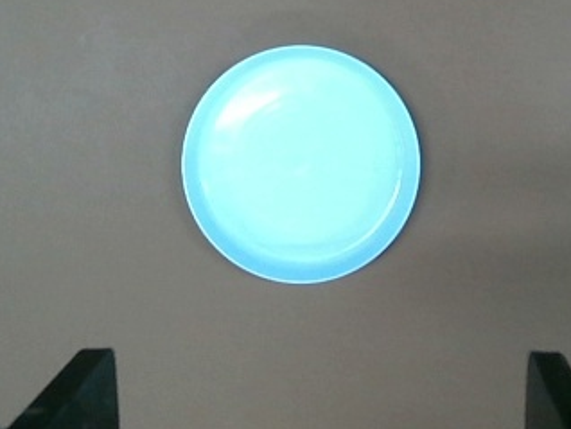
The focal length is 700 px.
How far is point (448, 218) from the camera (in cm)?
56.4
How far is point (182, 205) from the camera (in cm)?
56.0
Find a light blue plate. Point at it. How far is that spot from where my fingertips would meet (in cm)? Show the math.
Where the fingertips would meet: pixel (321, 390), depth ≈ 16.4 cm
Light blue plate: pixel (300, 166), depth ≈ 55.7 cm
Forward = object depth - fingertip depth = 55.7 - 16.4 = 39.3 cm
Right of the fingertips ≈ -4.1 cm
Down from the fingertips ≈ -3.2 cm
Distance = √(forward² + right² + down²) = √(39.3² + (-4.1)² + (-3.2)²) = 39.6 cm
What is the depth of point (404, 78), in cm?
56.3
